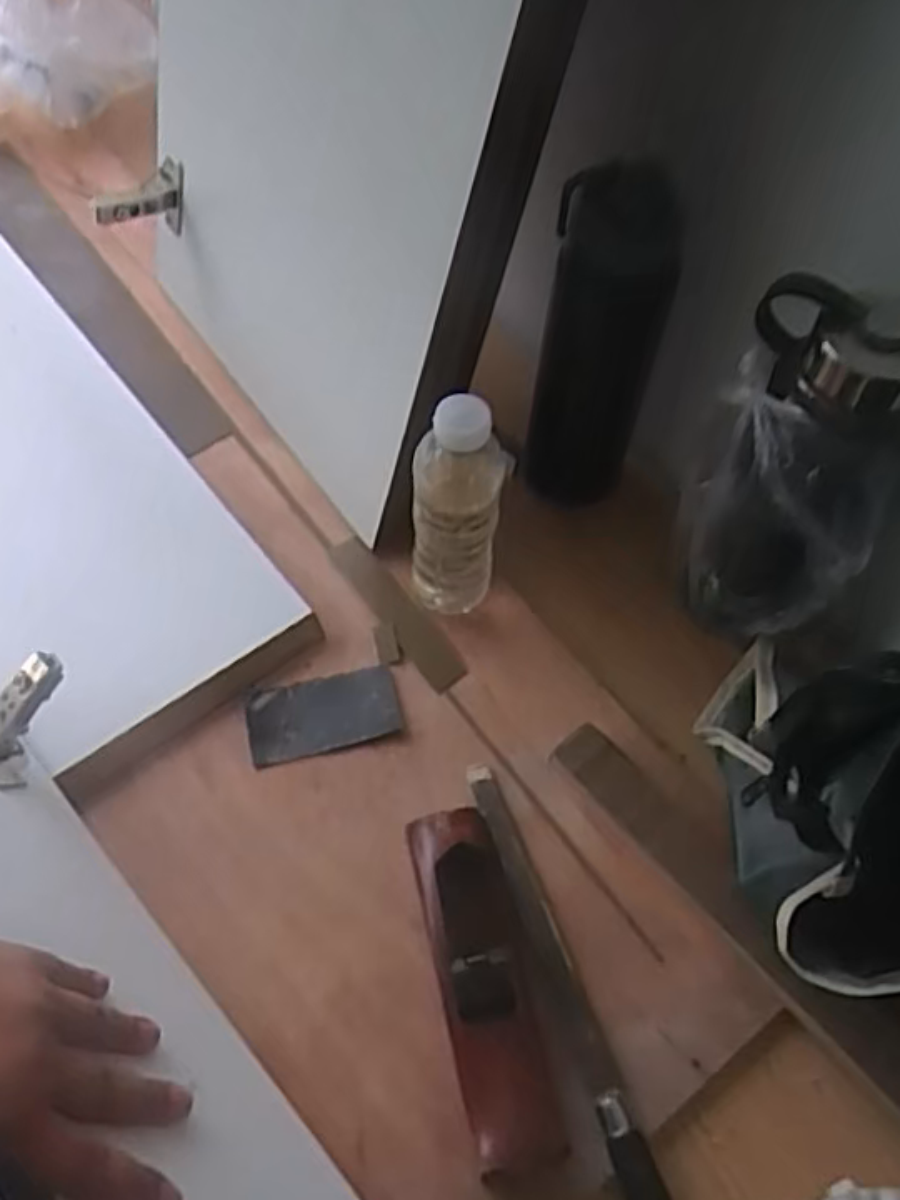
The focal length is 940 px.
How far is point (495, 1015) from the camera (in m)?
0.499
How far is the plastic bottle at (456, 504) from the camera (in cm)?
60.6
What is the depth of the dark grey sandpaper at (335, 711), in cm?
63.1
